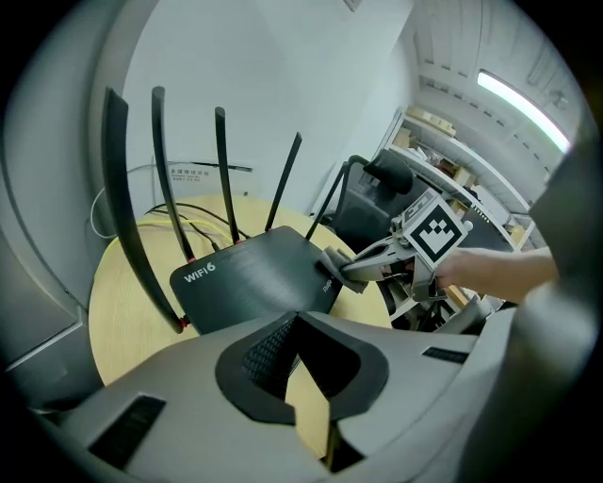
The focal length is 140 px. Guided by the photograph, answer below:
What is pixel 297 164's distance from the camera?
1.957 ft

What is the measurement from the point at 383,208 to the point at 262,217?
820 mm

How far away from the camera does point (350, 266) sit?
23.4 cm

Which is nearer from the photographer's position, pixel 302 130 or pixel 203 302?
pixel 203 302

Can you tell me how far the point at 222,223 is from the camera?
30.6cm

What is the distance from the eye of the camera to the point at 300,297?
18.8 centimetres

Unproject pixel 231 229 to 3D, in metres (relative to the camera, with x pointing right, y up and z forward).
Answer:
(-0.109, 0.014, 0.212)

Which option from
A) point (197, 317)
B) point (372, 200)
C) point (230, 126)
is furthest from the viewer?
point (372, 200)

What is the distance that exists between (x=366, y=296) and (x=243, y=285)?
0.919 feet

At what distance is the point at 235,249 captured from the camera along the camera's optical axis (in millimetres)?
207

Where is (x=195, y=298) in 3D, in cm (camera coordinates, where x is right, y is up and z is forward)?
(-11.4, -6.6, 12.8)

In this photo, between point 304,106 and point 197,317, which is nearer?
point 197,317

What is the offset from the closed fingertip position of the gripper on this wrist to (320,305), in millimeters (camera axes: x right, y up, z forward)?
(22, -42, 81)

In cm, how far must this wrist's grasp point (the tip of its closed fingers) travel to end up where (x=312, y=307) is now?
8.4

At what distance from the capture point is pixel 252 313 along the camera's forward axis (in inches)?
5.72

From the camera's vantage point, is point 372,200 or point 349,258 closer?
point 349,258

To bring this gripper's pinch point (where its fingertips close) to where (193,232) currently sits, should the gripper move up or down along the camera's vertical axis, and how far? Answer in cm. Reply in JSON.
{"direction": "up", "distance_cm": 6.6}

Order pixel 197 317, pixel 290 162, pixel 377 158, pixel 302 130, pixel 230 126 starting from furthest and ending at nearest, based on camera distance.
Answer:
pixel 377 158 → pixel 302 130 → pixel 230 126 → pixel 290 162 → pixel 197 317

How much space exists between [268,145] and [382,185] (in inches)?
28.64

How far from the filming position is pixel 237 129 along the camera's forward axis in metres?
0.34

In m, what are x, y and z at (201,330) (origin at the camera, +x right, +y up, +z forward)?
(-0.096, -0.090, 0.108)

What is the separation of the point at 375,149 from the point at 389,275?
1.85 metres

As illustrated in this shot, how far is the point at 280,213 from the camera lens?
45.9 centimetres

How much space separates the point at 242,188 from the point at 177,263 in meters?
0.33

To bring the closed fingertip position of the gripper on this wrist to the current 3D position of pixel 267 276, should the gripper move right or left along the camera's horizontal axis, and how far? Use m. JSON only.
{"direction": "left", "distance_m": 0.054}

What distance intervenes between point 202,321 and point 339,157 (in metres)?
0.94

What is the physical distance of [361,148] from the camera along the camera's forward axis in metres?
1.13
